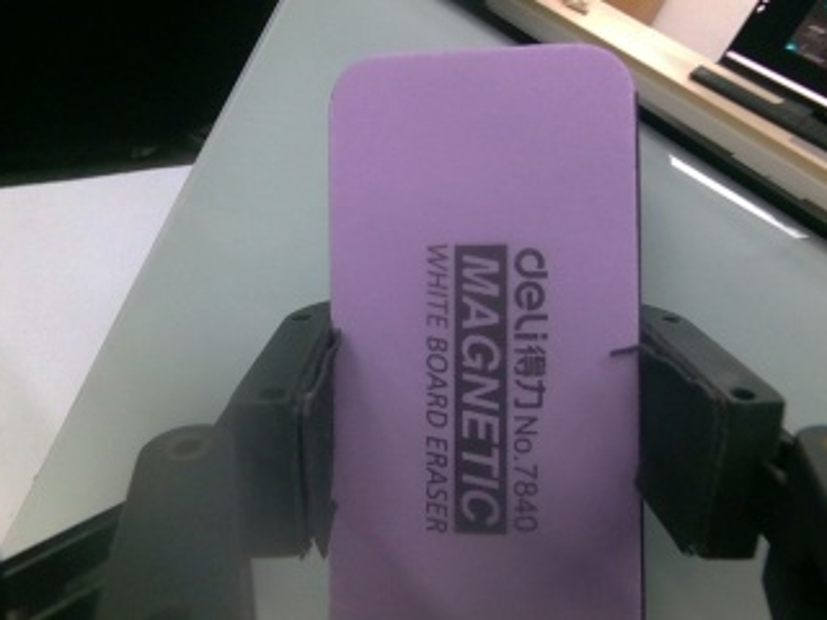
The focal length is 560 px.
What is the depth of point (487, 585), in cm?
9.0
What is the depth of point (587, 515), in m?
0.088
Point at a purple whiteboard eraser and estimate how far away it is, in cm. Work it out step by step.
Position in the image: (487, 520)
Edges: (342, 333), (637, 333)
Apparent size = 637 - 342 = 295 px
True size ≈ 4.7 cm
Depth = focal length * true size / apparent size = 560 * 4.7 / 295 = 8.9 cm
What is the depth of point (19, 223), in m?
0.405
